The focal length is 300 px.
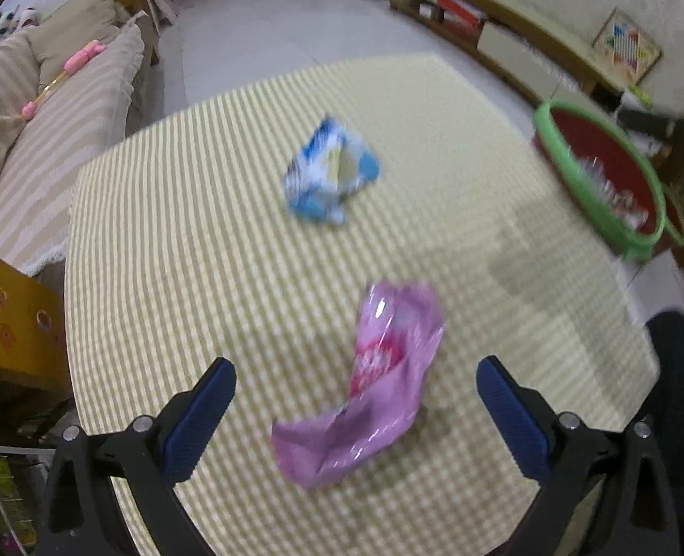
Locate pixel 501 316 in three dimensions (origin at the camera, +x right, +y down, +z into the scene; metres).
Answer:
(0.123, 0.030, 0.206)

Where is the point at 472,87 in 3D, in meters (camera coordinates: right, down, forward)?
(0.173, -0.260, 0.316)

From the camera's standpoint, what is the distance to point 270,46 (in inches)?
45.08

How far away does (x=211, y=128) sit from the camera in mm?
280

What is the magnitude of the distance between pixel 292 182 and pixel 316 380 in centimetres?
14.0

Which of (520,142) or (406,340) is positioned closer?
(406,340)

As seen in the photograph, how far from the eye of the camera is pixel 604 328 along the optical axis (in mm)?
199

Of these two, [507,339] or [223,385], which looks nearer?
[223,385]

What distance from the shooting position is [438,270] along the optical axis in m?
0.219

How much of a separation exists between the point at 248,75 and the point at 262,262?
4.048ft

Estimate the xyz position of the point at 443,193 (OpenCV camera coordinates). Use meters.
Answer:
(0.089, -0.074, 0.246)

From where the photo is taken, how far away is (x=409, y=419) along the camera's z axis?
0.150m

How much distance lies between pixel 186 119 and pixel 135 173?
91 millimetres

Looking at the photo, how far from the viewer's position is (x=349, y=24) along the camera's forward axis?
125.3cm

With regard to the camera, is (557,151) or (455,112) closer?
(557,151)

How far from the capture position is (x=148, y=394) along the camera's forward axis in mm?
182

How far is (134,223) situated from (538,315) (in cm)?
37.5

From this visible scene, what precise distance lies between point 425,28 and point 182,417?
6.626 feet

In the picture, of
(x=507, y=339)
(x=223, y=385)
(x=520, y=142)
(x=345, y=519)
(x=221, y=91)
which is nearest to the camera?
(x=223, y=385)

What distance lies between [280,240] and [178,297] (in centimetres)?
9.4

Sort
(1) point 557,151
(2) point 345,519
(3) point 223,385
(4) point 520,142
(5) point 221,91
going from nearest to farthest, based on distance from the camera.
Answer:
(3) point 223,385
(2) point 345,519
(1) point 557,151
(4) point 520,142
(5) point 221,91

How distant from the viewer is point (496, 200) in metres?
0.245

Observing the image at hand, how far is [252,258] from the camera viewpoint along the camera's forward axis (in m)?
0.221
